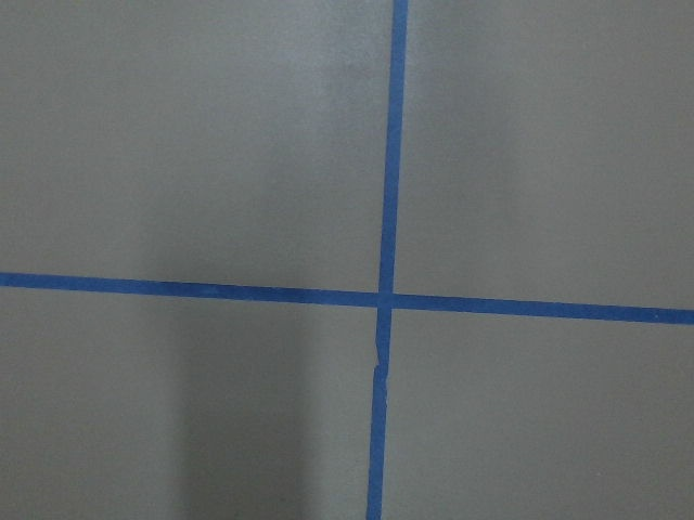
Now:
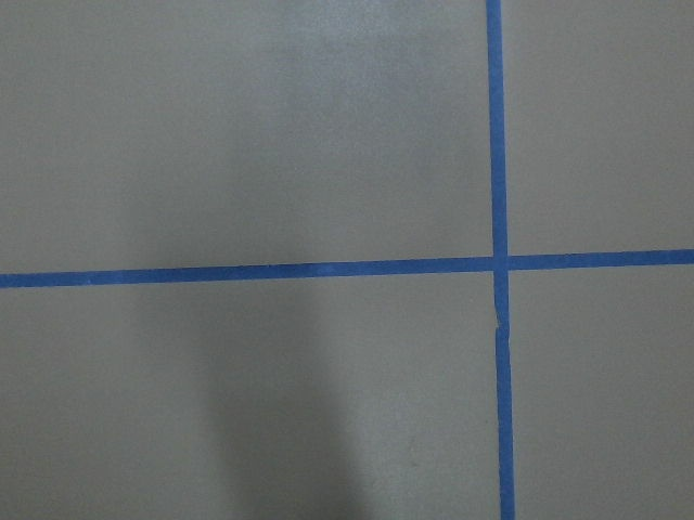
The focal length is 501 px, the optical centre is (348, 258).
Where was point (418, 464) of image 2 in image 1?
[284, 498]
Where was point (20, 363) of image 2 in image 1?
out of view
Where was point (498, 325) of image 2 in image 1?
[377, 363]
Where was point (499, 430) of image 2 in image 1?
[369, 471]
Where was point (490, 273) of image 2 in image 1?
[375, 309]
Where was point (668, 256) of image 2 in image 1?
[552, 308]
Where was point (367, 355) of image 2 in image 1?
[243, 382]
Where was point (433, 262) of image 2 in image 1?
[317, 293]
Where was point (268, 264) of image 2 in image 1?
[153, 281]
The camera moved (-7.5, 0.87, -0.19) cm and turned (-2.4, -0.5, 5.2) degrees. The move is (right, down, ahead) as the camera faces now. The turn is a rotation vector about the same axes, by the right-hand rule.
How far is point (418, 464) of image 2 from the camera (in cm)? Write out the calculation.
Same point in image 1: (284, 498)
Lens distortion: small
Without the rotation = (284, 498) rotated by (2.4, 0.5, -5.2) degrees = (310, 477)
Parallax in x = 310 - 418 = -108 px
Pixels from centre = 310 - 348 = -38 px
Depth = (focal length * move right - pixels from centre * move ahead) / parallax = (501 * (-7.5) - (-38) * (-0.19)) / (-108) = (-3757.5 - 7.22) / (-108) = -3764.72 / (-108) = 34.9 cm
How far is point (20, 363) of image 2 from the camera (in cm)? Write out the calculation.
Same point in image 1: out of view, so can't triangulate
Depth by eye ≈ 35.8 cm
